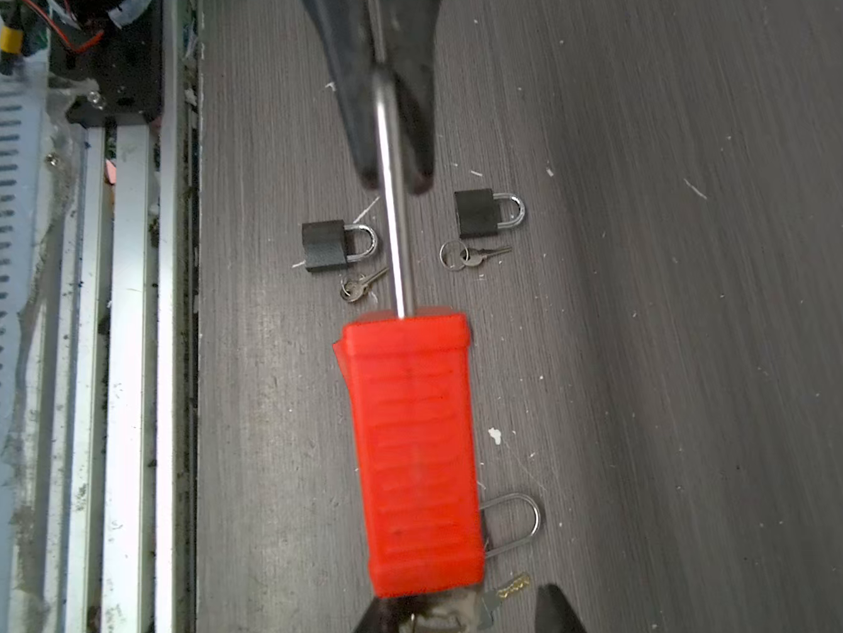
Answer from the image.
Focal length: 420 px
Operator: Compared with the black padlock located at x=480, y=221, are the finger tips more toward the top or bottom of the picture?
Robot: The finger tips are closer to the bottom edge than the black padlock located at x=480, y=221.
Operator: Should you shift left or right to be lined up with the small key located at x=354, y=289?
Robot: Left, that's it.
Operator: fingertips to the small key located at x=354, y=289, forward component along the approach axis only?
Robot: It's 22.7 centimetres.
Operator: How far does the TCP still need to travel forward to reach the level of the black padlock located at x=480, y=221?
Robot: Approximately 25.5 centimetres.
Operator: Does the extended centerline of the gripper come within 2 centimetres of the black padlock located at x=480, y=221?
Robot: Nope
